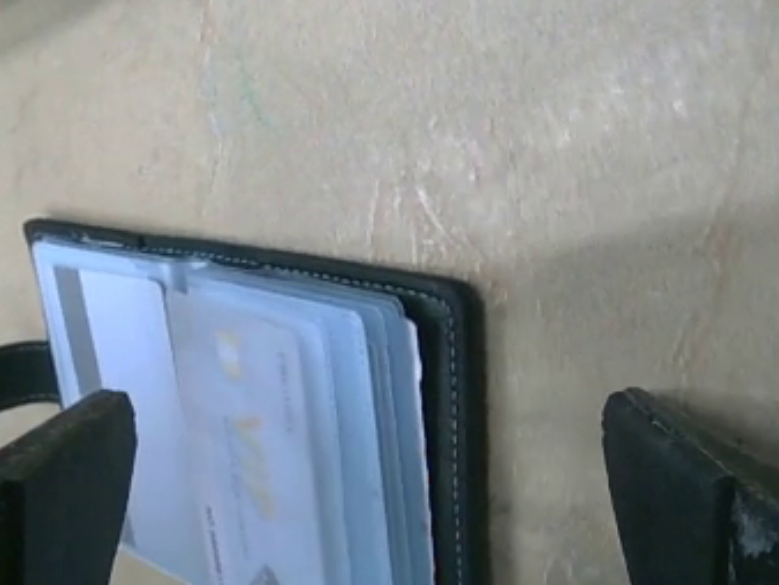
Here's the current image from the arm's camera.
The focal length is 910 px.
- jaw tip to the card holder @ (3,378) distance (centimeters): 17
- tool tip to the pale vip card @ (238,362) (centimeters): 6
